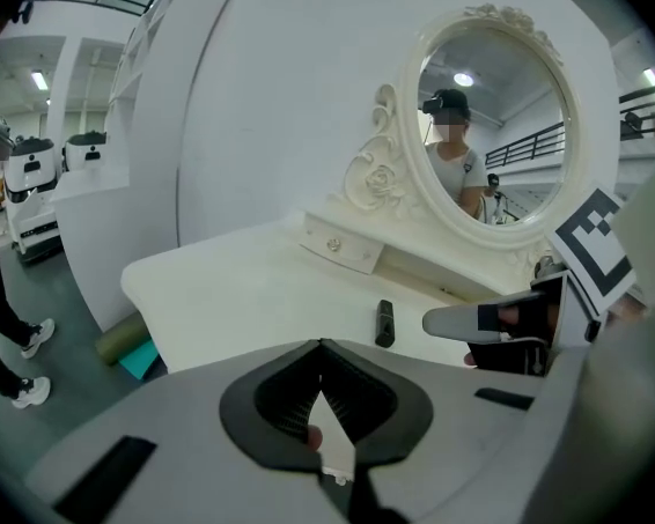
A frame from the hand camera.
Which has the larger distance to the camera, the round knob at 331,244 or the surface at 454,349? The round knob at 331,244.
Say whether the surface at 270,310 is located less than 0.11 meters from the camera that shot this. Yes or no? No.
Is the surface at 269,138 out past 0.25 meters from the camera? Yes or no? Yes.
For the log: distance between the round knob at 331,244 and the surface at 439,358? Round it. 0.25 meters.
Of the two, the surface at 234,302 and the surface at 442,196, which one is farther back? The surface at 442,196.
What depth would a depth sensor at the camera report for the surface at 439,358? Round it. 0.20 meters.
